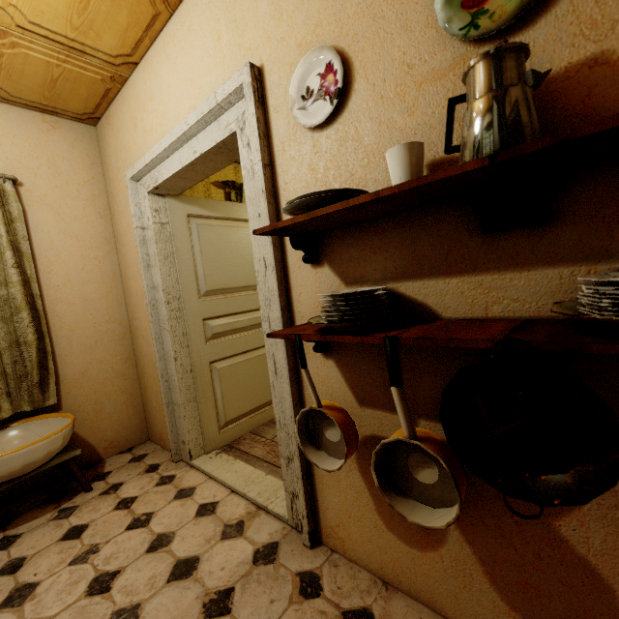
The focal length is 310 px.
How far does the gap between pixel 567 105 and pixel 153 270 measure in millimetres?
2466

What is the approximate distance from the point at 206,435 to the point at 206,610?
1305 millimetres

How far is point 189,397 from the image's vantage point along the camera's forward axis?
8.08 feet

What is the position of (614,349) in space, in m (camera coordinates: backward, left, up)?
(-0.56, -0.55, -0.07)

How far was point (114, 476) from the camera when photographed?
2430 millimetres

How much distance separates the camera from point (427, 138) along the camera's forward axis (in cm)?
98

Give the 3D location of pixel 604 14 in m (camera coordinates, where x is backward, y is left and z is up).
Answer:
(-0.70, -0.67, 0.66)

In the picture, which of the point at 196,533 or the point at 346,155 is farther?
the point at 196,533

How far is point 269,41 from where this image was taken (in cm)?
134

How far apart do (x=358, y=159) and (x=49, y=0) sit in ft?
6.24

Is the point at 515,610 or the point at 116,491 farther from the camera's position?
the point at 116,491

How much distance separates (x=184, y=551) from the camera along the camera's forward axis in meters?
1.63

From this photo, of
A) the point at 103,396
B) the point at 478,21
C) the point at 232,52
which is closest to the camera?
the point at 478,21

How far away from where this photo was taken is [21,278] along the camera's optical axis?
7.38 feet

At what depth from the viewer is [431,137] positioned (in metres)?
0.97

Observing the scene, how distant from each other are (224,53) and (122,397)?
2.79m

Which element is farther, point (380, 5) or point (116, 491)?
point (116, 491)

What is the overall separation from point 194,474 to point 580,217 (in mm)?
2635

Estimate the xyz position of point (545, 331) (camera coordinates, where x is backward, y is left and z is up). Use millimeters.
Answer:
(-712, -544, -50)

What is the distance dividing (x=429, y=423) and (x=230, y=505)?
1.49 meters

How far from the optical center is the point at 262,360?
3.00 meters

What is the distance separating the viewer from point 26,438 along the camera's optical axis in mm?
2264

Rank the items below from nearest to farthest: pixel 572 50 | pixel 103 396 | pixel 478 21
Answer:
pixel 572 50
pixel 478 21
pixel 103 396
